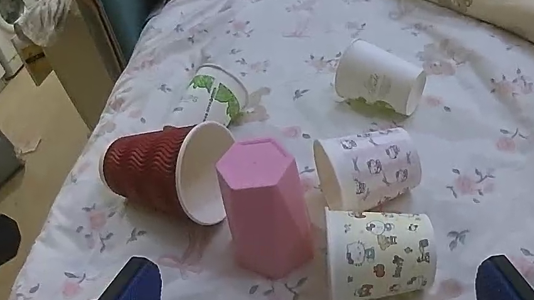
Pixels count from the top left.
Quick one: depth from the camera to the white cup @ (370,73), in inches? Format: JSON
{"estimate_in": 15.3}
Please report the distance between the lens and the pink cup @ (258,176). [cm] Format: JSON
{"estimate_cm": 24.2}
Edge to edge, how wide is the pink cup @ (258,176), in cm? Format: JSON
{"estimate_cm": 5.4}
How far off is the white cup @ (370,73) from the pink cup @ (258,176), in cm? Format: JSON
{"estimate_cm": 19.5}
